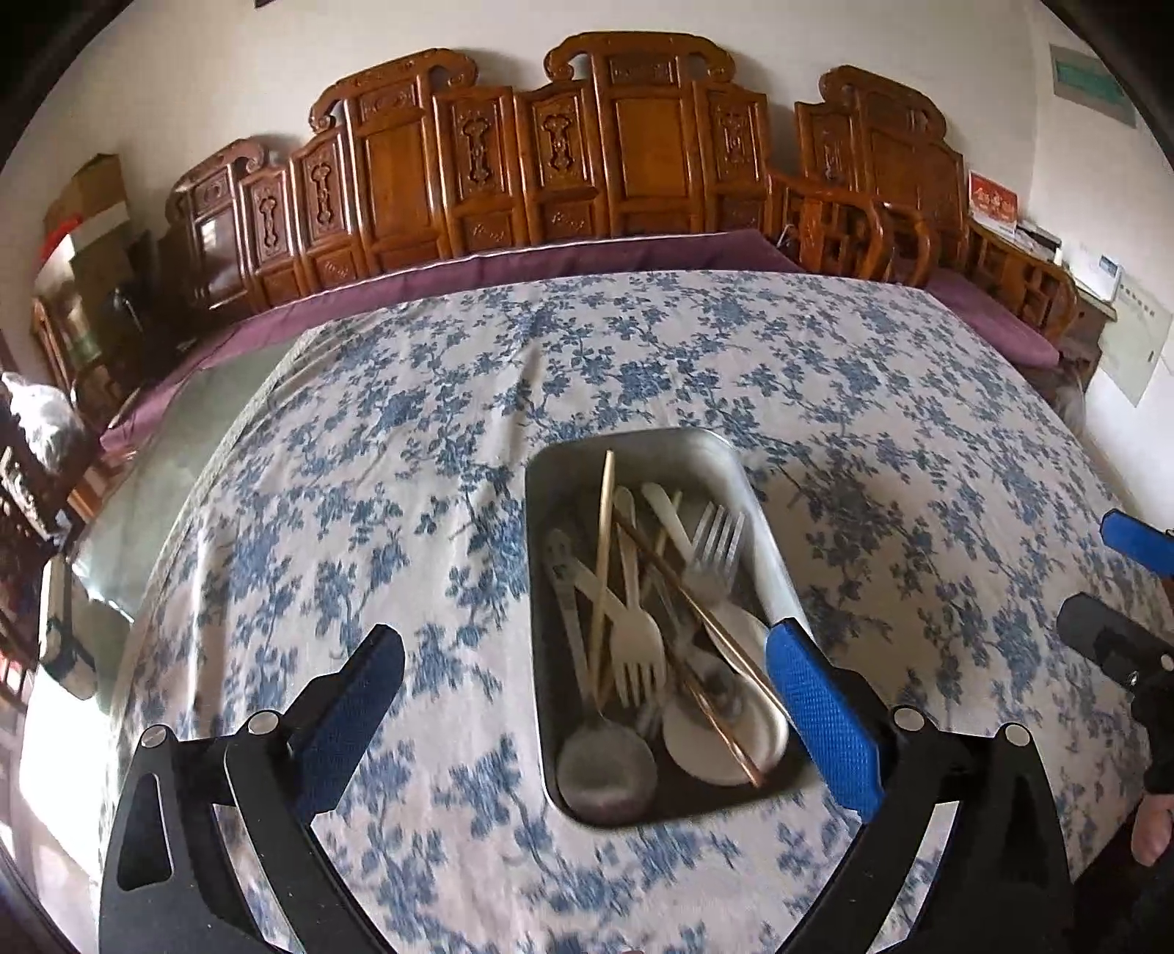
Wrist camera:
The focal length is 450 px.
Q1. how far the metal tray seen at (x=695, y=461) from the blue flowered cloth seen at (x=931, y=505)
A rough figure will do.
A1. 20 centimetres

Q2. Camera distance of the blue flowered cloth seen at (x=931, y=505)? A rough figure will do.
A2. 27 centimetres

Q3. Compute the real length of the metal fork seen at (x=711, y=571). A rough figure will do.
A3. 5 centimetres

